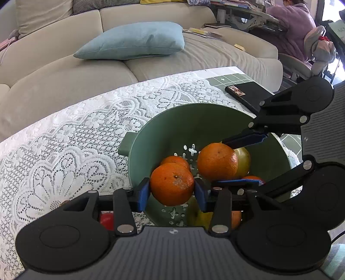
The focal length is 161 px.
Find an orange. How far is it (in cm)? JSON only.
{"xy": [172, 183], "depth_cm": 13.7}
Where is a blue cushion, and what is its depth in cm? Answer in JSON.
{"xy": [133, 41], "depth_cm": 50.3}
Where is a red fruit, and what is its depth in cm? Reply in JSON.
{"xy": [106, 220], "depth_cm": 17.0}
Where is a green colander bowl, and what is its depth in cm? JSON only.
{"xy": [172, 120], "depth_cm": 22.7}
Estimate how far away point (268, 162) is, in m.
0.20
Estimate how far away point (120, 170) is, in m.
0.25
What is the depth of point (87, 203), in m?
0.08
